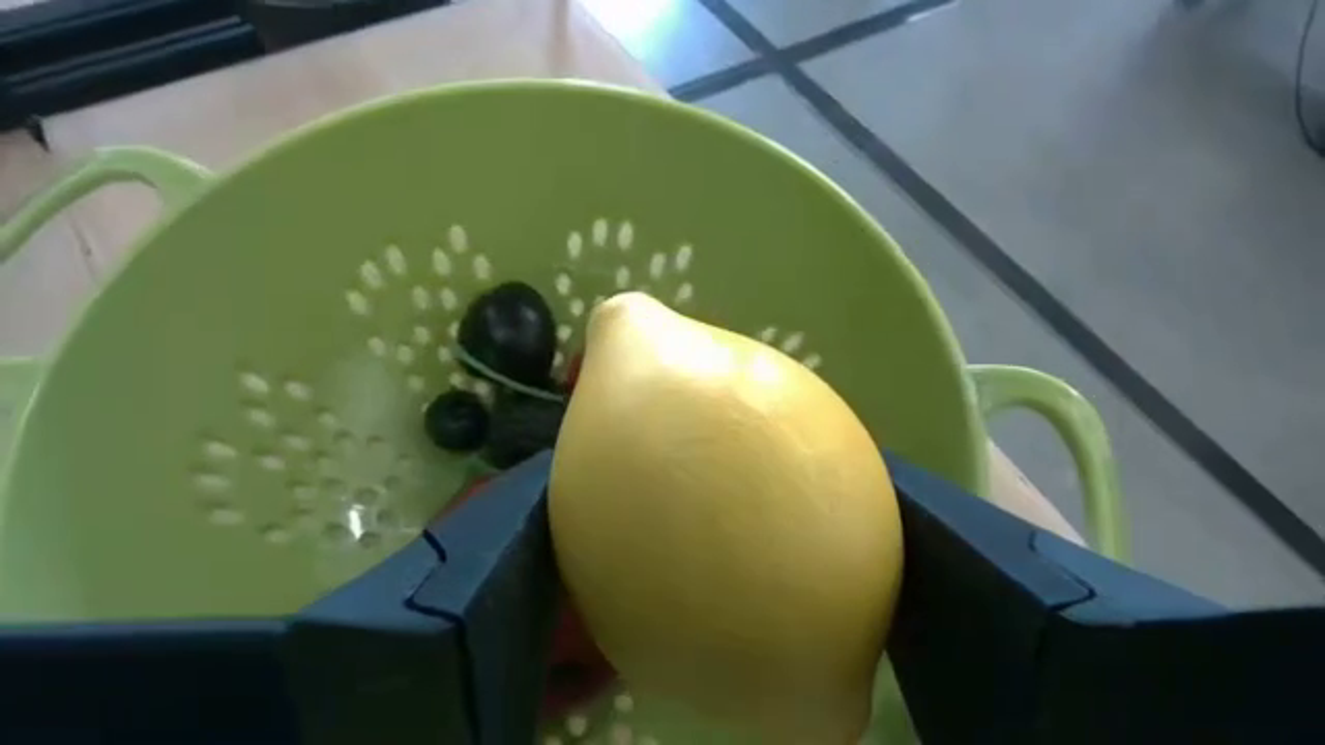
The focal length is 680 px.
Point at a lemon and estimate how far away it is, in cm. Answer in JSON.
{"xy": [725, 508], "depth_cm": 7.6}
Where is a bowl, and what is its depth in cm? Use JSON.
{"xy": [870, 394], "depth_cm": 13.6}
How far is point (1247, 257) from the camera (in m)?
1.576
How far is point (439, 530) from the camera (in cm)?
7.6
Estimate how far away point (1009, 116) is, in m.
1.775
